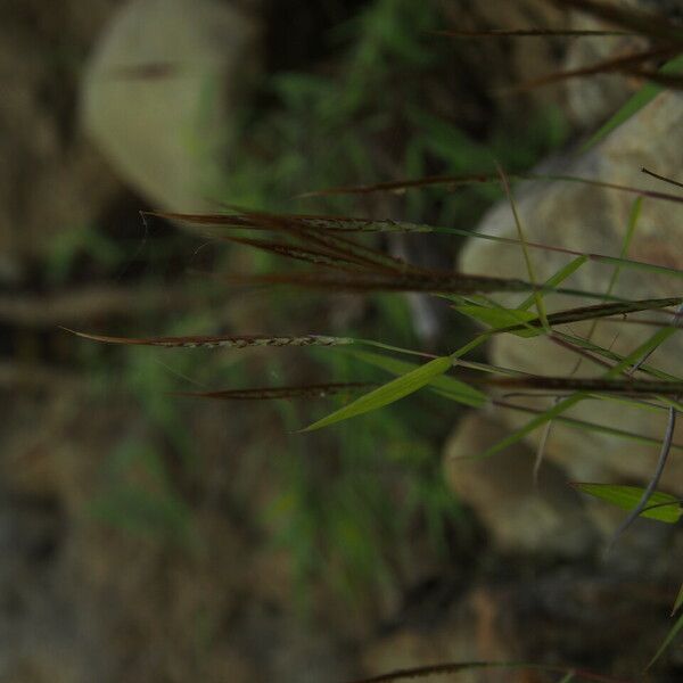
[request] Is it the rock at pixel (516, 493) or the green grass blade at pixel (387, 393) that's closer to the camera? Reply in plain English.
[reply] The green grass blade is nearer.
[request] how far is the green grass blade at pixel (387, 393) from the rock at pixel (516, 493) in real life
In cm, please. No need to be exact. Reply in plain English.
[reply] ~30 cm
